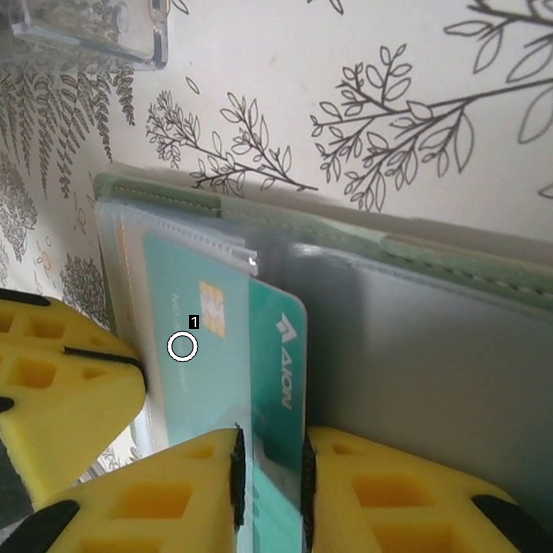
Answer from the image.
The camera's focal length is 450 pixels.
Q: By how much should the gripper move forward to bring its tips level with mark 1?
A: 0.023 m.
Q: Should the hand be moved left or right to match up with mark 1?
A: Left.
